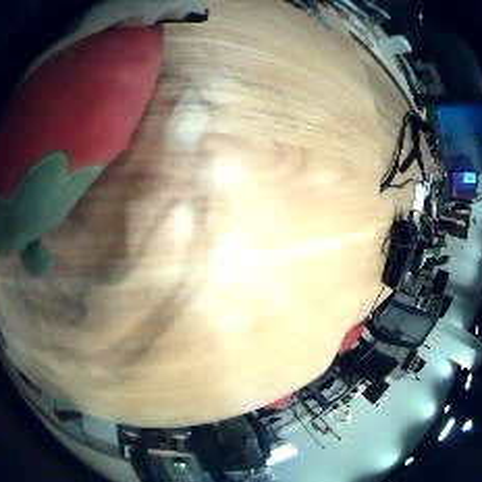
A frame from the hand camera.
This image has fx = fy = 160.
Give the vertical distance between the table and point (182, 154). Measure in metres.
0.000 m
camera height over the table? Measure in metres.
0.092 m
